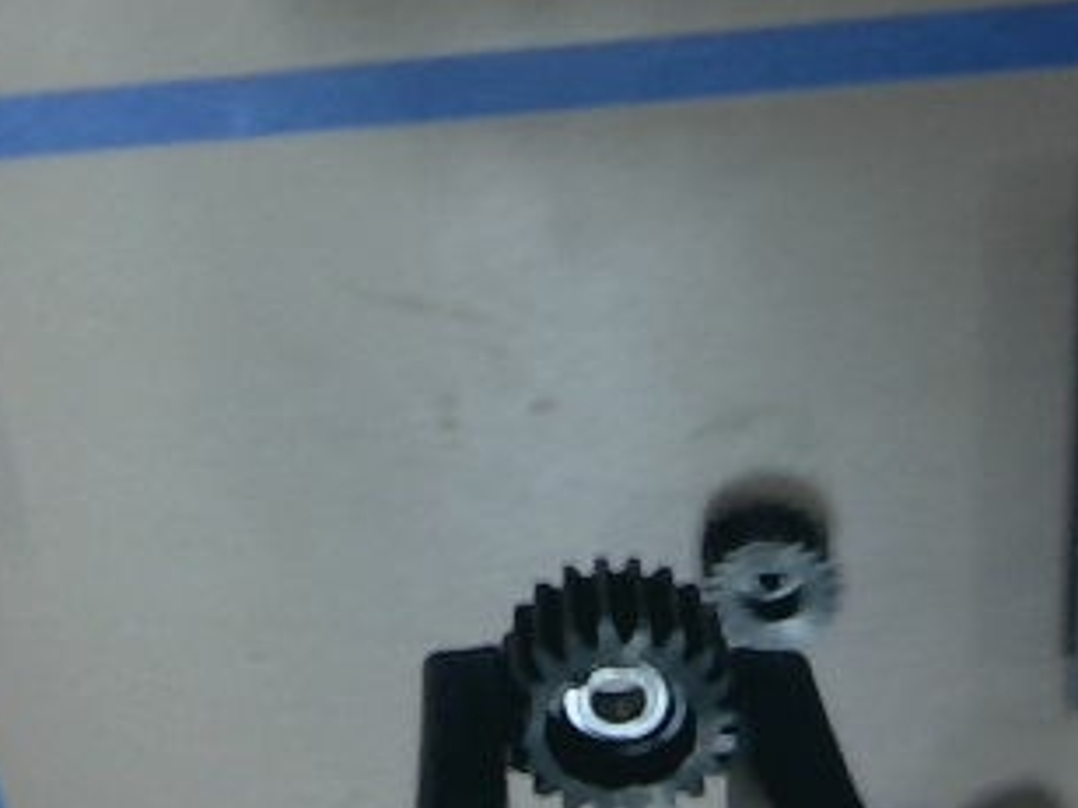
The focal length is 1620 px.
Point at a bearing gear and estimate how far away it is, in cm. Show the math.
Location: (624, 725)
Edge pixels: (515, 696), (728, 682)
Size in the image = sqrt((728 - 515)**2 + (696 - 682)**2) = 213 px
True size ~ 2.0 cm
Distance = focal length * true size / size in the image = 1620 * 2.0 / 213 = 15.2 cm
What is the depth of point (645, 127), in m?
0.234
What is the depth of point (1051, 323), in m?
0.242
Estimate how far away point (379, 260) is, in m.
0.244
